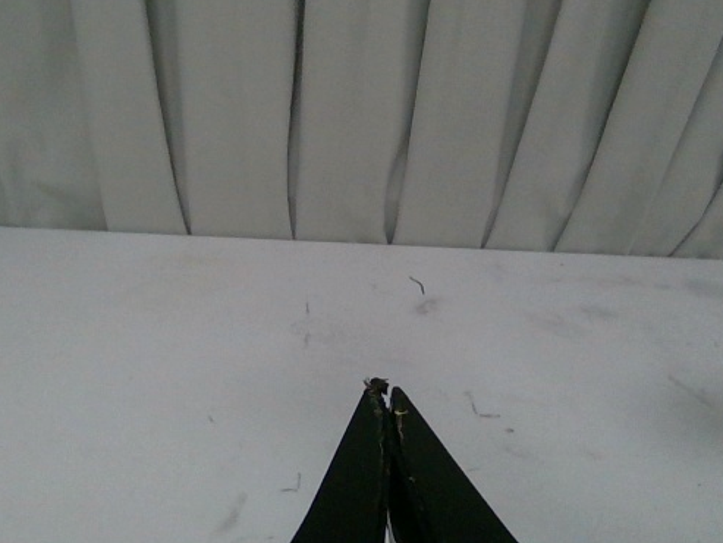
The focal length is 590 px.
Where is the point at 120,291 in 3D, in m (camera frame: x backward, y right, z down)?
(-0.575, -0.243, 0.020)

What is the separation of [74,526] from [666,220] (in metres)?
0.655

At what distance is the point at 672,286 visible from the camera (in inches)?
26.22

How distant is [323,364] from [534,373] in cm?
18.5

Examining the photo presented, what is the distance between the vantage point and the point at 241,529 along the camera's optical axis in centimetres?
36.5

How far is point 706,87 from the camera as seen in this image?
579 mm

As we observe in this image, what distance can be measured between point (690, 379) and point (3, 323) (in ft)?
2.041

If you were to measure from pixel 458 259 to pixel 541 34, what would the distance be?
0.825 feet

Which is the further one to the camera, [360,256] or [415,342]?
[360,256]

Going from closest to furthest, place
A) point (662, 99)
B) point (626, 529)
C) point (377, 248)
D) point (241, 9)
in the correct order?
point (626, 529)
point (241, 9)
point (662, 99)
point (377, 248)

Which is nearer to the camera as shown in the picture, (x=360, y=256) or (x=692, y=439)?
(x=692, y=439)

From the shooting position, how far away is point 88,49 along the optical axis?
53.0 centimetres

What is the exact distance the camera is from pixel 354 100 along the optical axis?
0.576 metres

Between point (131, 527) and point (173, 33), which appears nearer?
point (131, 527)

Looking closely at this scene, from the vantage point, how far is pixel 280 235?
68.2cm

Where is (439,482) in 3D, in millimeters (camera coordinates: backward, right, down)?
(-76, 10, 27)

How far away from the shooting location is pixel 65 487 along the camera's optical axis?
14.87 inches

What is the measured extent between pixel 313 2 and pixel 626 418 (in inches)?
17.34

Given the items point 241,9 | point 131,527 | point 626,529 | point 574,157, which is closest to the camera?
point 131,527

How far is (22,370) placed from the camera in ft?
1.539

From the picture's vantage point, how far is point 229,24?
1.720 ft

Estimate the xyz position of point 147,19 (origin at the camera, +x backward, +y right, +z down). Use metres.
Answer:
(-0.522, -0.198, -0.232)

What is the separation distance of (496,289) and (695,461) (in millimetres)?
243
